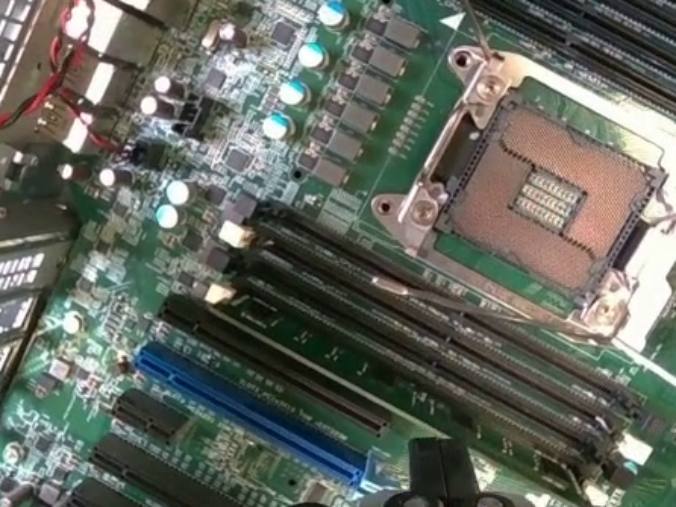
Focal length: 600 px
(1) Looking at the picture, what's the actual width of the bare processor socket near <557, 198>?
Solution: Approx. 5.8 cm.
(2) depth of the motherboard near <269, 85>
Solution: Approx. 20.8 cm.
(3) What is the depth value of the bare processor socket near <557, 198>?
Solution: Approx. 20.3 cm.
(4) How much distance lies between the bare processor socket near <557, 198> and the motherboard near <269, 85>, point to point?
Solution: Approx. 10.7 cm.
